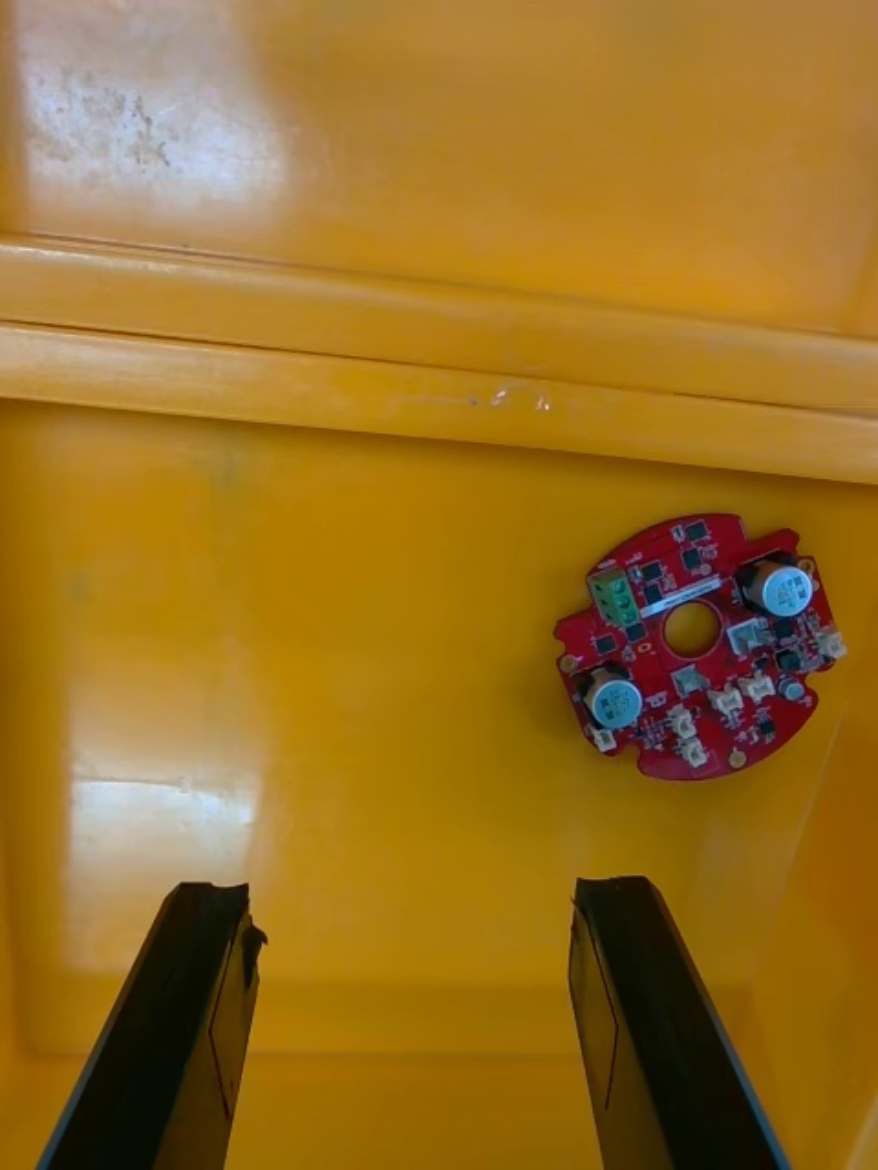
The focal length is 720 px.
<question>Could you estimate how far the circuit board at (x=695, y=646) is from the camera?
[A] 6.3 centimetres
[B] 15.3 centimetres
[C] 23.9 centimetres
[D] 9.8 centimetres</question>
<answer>C</answer>
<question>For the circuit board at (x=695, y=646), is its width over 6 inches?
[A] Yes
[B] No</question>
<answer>B</answer>
